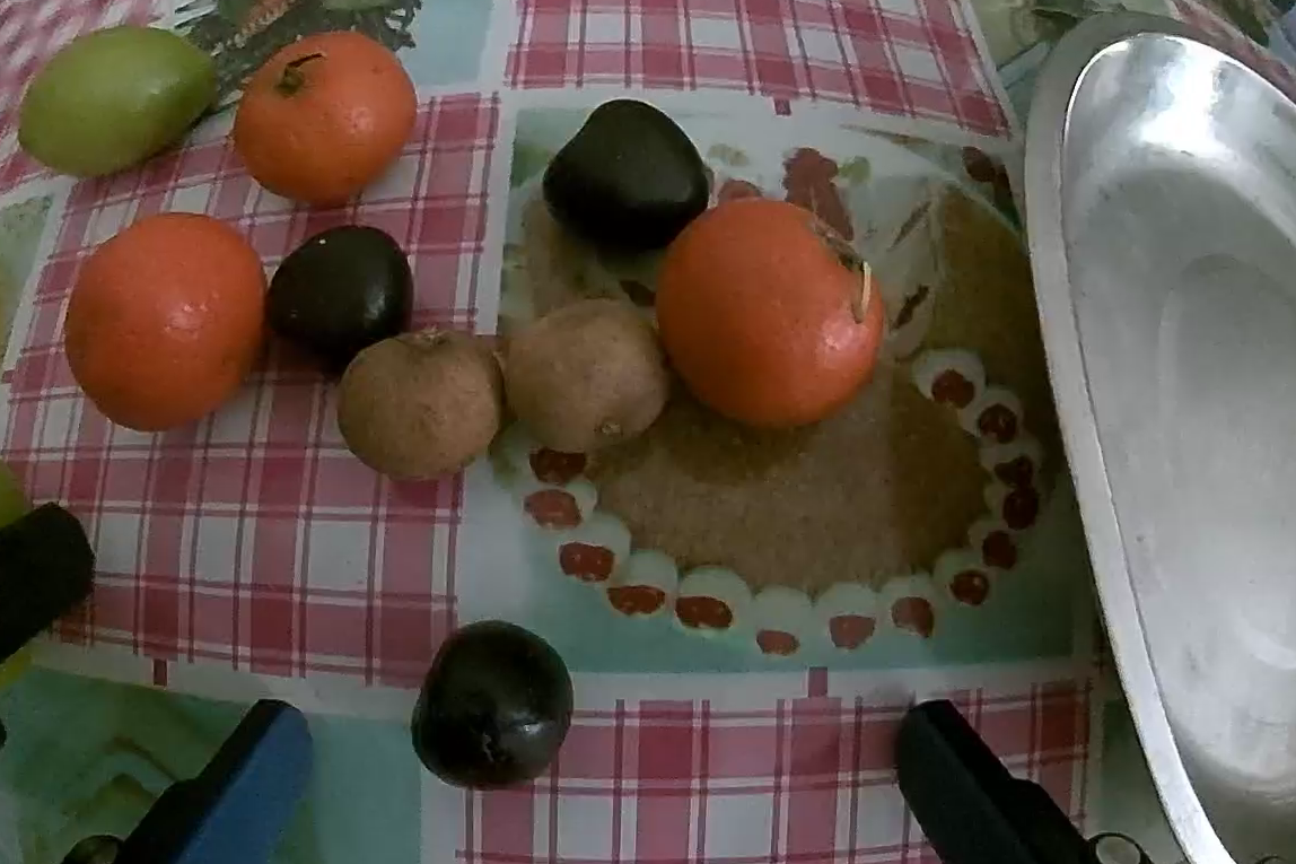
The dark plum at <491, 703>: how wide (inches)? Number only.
1
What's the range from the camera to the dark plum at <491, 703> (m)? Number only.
0.09
